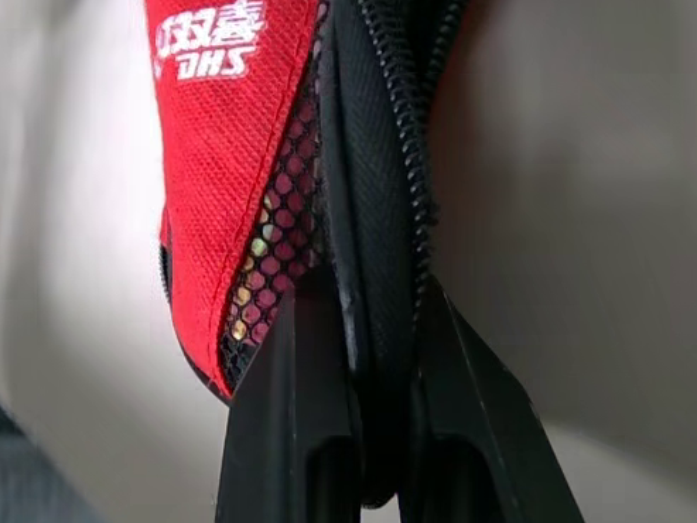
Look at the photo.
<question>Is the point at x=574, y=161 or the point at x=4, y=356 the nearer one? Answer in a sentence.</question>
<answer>The point at x=574, y=161 sits closer.</answer>
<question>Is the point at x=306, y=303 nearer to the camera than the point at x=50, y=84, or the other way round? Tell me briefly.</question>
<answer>The point at x=306, y=303, it seems.</answer>
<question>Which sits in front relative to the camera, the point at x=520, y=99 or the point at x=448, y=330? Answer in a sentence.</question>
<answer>The point at x=448, y=330 is closest.</answer>
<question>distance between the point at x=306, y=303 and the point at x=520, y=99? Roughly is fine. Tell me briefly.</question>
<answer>Somewhere around 2 in.</answer>
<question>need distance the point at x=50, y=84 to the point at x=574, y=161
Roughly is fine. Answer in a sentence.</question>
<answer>I'd say 11 in.</answer>
